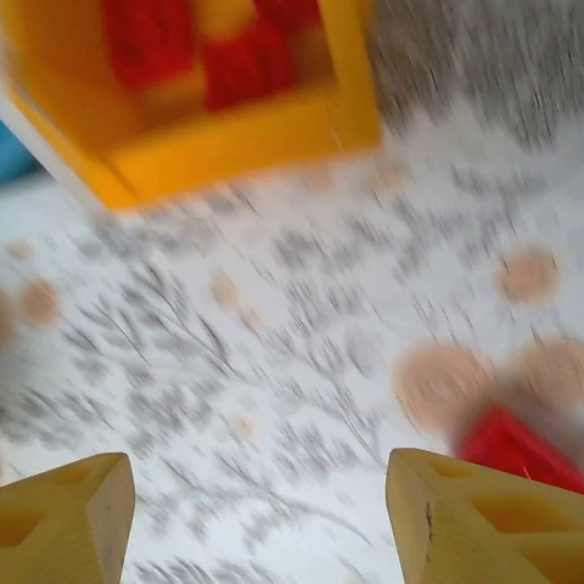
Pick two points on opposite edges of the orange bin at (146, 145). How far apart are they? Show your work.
True size ≈ 12.6 cm
Edge pixels: (15, 104), (375, 104)
Size in pixels = 375 − 15 = 360 px
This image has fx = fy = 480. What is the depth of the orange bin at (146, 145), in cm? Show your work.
Distance from the camera = focal length × true size ÷ size in pixels = 480 × 12.6 ÷ 360 = 16.8 cm
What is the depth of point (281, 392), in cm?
22.4
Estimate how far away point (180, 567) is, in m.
0.254
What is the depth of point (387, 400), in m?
0.206
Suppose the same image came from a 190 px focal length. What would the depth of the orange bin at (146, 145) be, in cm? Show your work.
Distance from the camera = focal length × true size ÷ size in pixels = 190 × 12.6 ÷ 360 = 6.7 cm
